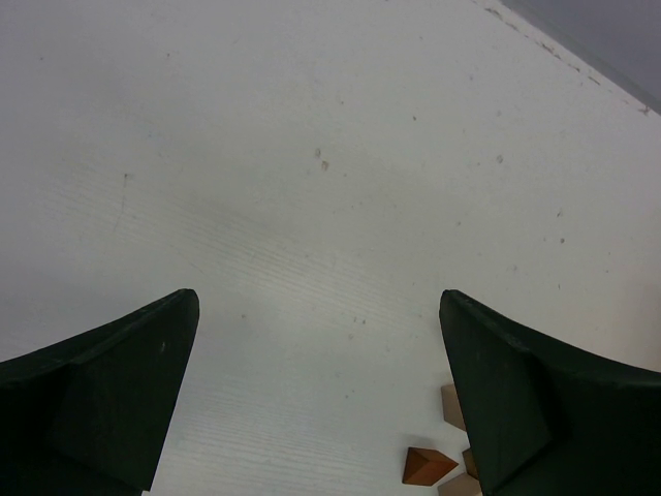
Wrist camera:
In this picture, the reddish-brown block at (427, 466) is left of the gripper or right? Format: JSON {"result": "right"}
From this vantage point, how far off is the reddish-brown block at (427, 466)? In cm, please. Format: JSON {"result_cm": 31.1}
